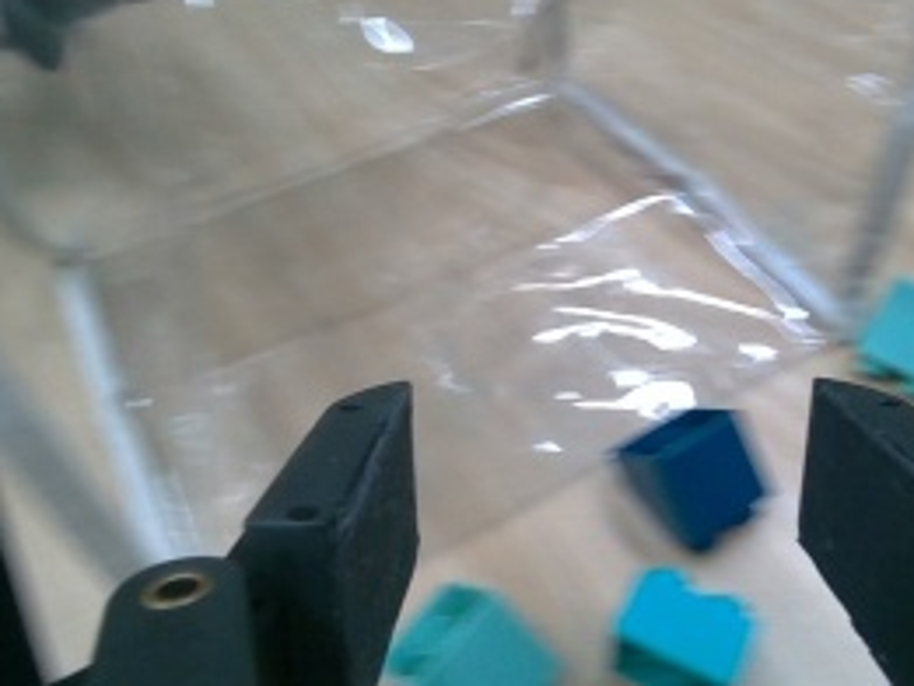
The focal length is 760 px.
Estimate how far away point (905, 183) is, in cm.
22.0
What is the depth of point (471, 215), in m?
0.327
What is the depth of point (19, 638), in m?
0.221
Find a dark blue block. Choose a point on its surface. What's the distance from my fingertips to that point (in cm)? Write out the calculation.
Where the fingertips would meet: pixel (605, 426), depth: about 11.2 cm
Dark blue block: pixel (698, 474), depth: about 21.8 cm
Forward = object depth - fingertip depth = 21.8 - 11.2 = 10.6 cm
Right of the fingertips: about 3.5 cm
Down from the fingertips: about 2.0 cm
Total distance = sqrt(forward^2 + right^2 + down^2) = sqrt(10.6^2 + 3.5^2 + 2.0^2) = 11.3 cm
